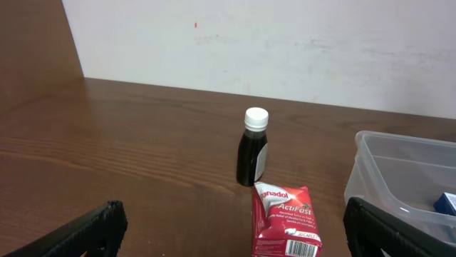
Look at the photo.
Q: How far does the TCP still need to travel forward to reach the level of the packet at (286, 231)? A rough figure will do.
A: About 10 centimetres
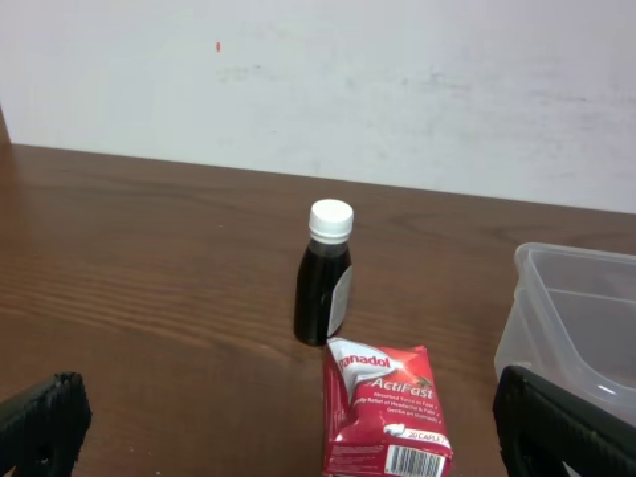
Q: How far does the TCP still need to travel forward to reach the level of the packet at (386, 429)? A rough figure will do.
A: About 10 centimetres
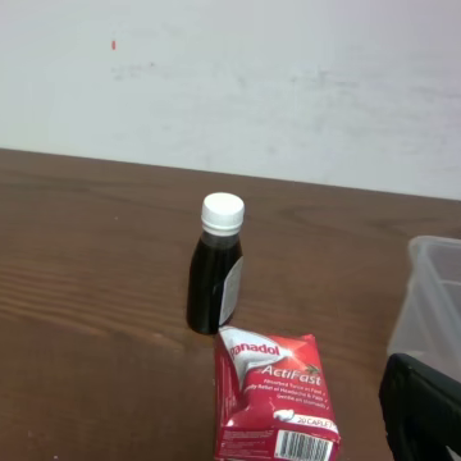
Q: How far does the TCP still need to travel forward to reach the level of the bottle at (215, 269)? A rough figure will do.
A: About 20 centimetres
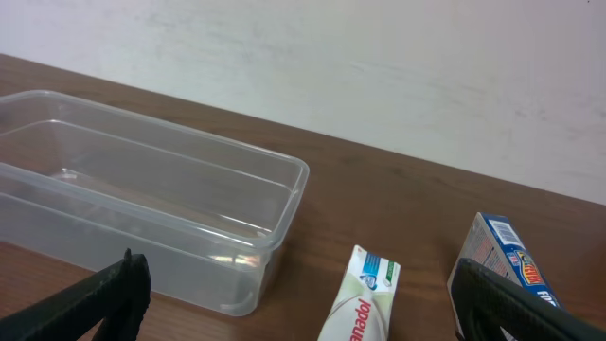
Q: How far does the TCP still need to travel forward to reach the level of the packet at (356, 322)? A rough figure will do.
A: About 10 centimetres
